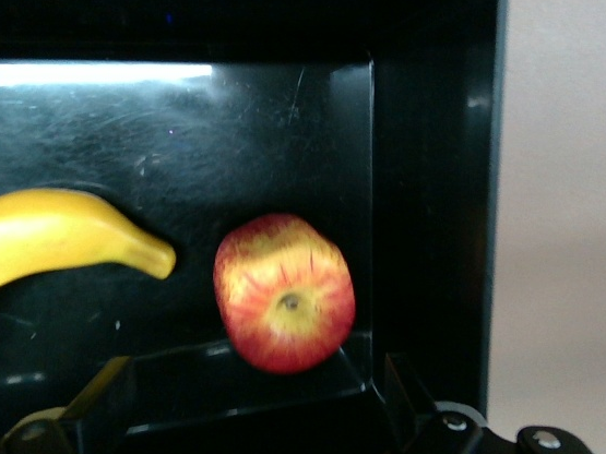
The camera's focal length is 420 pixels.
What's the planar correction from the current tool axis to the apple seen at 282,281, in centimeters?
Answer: It's 0.7 centimeters right and 2.6 centimeters up.
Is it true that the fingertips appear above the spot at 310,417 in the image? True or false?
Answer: True.
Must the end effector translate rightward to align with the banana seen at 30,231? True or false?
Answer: false
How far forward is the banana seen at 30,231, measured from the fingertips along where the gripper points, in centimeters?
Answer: About 2.7 centimeters, forward only.
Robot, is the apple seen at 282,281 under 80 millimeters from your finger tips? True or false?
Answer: true
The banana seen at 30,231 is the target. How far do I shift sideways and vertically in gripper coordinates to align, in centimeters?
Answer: Shift 10.5 centimeters left and 4.8 centimeters up.
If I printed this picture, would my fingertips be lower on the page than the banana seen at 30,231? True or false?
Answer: True.
